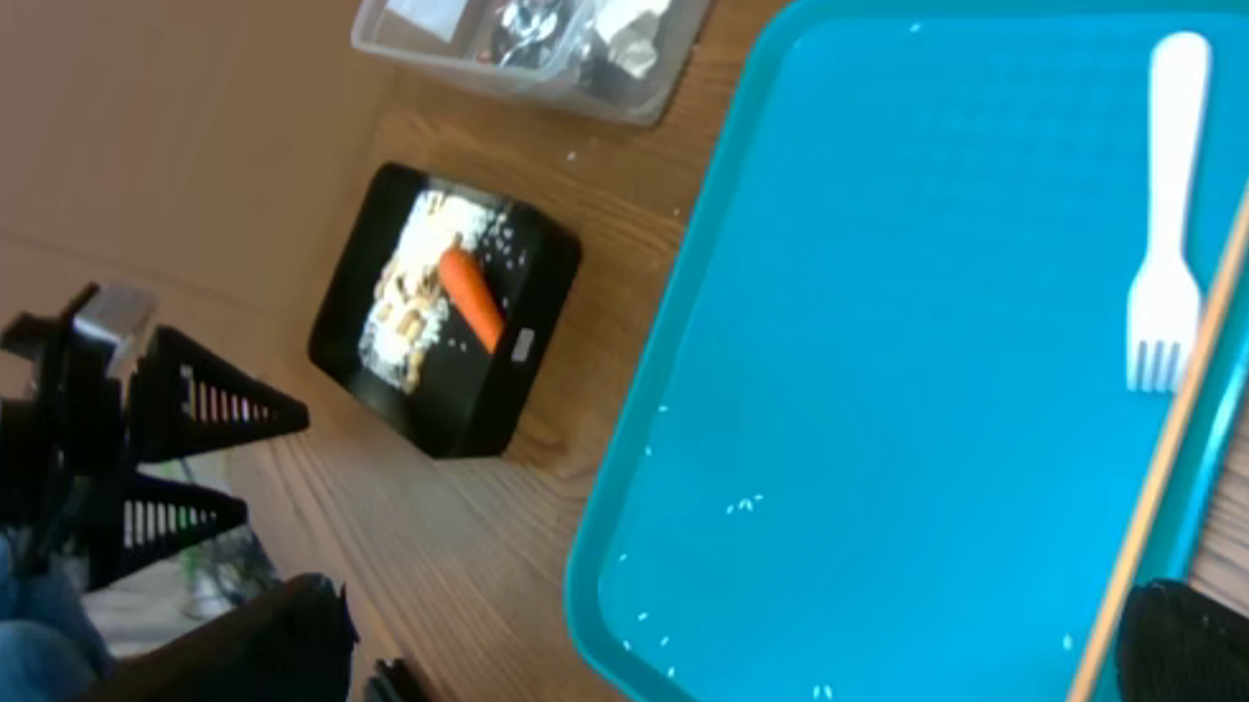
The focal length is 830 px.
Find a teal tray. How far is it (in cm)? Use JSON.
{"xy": [868, 487], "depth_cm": 39.6}
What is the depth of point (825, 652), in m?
0.39
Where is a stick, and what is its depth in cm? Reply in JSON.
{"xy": [1224, 288], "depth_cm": 32.0}
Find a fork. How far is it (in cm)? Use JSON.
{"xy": [1166, 301], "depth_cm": 32.9}
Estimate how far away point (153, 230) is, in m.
0.79
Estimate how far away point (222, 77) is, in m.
0.79
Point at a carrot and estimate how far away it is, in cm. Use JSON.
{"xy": [461, 275], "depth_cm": 62.2}
